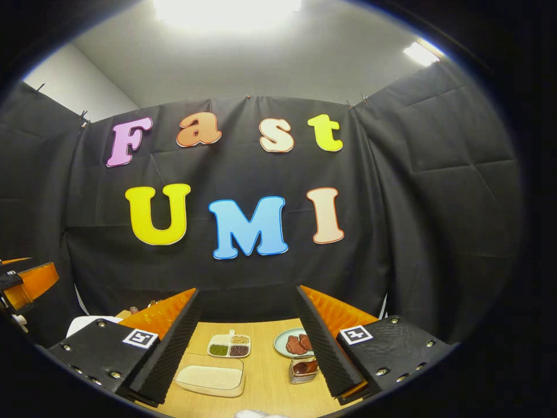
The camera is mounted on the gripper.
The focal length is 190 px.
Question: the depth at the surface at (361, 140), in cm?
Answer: 105.6 centimetres.

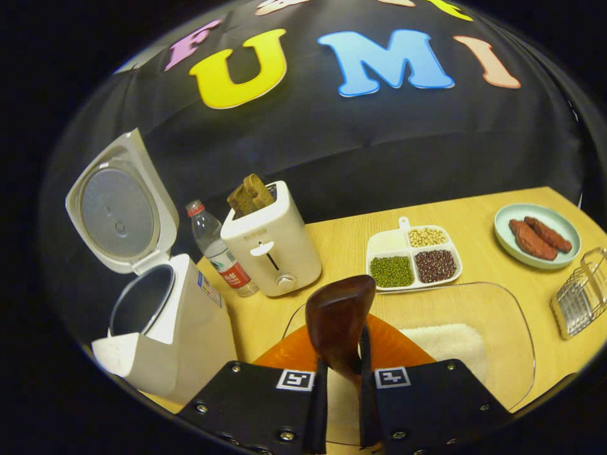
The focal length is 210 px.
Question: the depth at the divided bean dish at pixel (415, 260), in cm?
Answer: 28.6 centimetres.

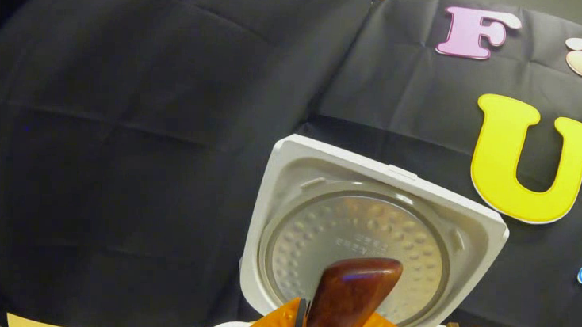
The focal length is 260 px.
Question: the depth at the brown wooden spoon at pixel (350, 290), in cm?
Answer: 6.9 centimetres.

